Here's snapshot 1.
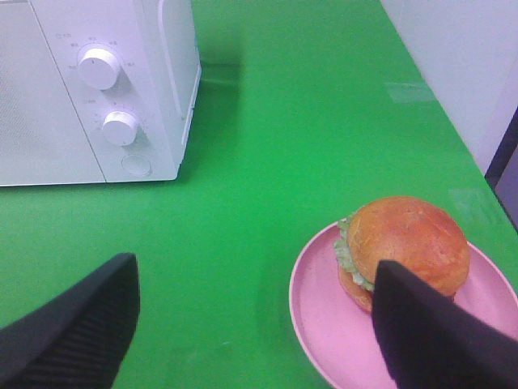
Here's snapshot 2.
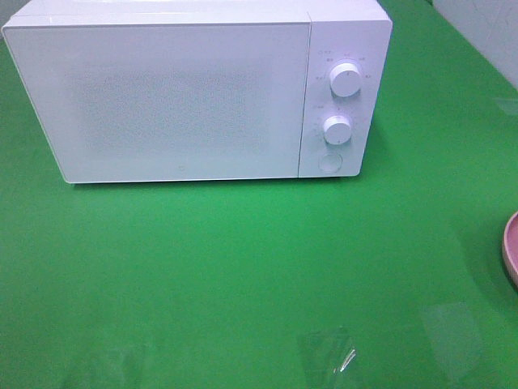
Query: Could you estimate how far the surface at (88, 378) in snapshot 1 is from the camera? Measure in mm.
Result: 86mm
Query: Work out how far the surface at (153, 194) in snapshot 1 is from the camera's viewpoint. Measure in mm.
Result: 519mm
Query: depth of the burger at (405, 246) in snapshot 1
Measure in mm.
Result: 328mm
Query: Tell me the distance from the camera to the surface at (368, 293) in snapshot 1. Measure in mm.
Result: 369mm
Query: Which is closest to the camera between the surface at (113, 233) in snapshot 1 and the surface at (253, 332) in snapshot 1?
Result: The surface at (253, 332) in snapshot 1
